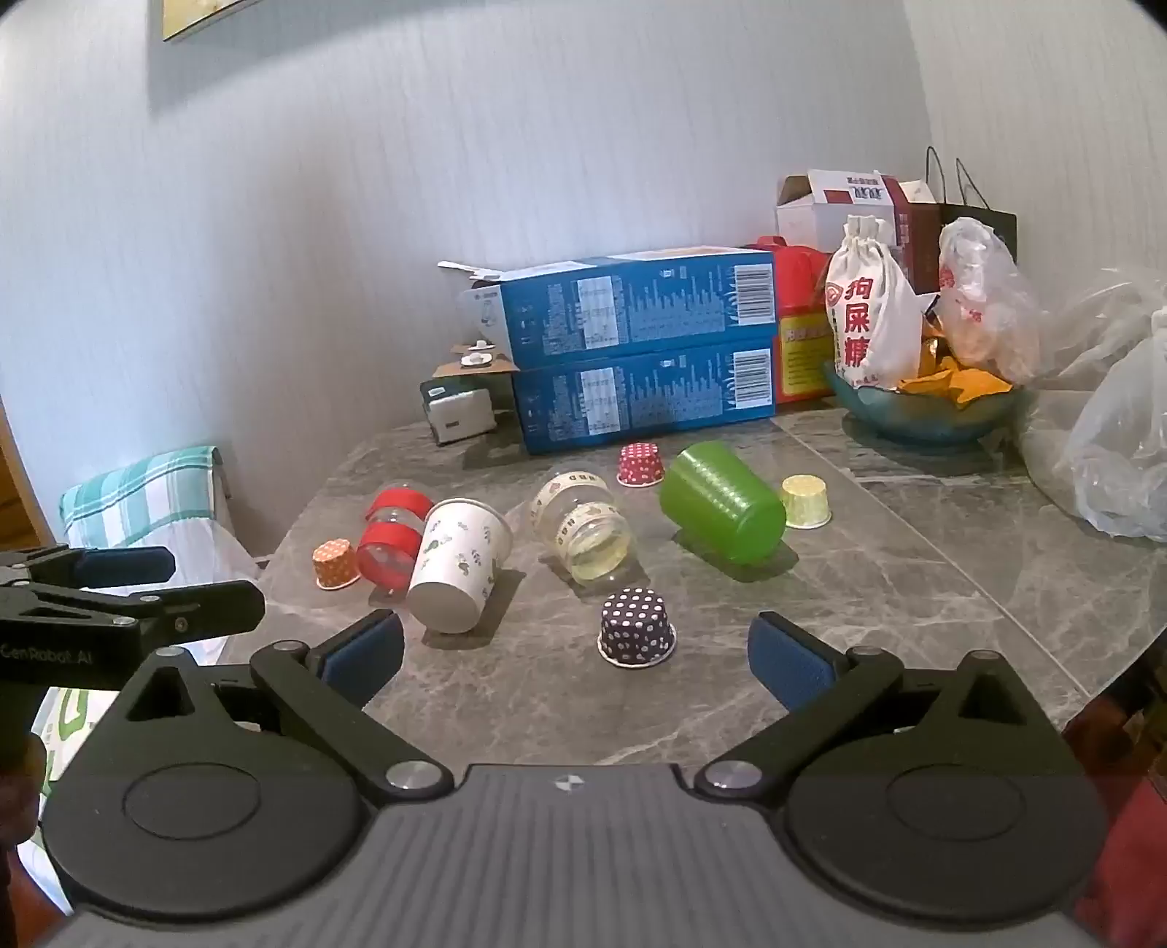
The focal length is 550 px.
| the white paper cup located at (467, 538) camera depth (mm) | 374 |
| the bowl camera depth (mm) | 463 |
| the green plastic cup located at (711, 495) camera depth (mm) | 370 |
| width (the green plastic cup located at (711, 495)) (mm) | 63 |
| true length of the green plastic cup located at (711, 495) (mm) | 98 |
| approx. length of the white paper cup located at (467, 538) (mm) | 99 |
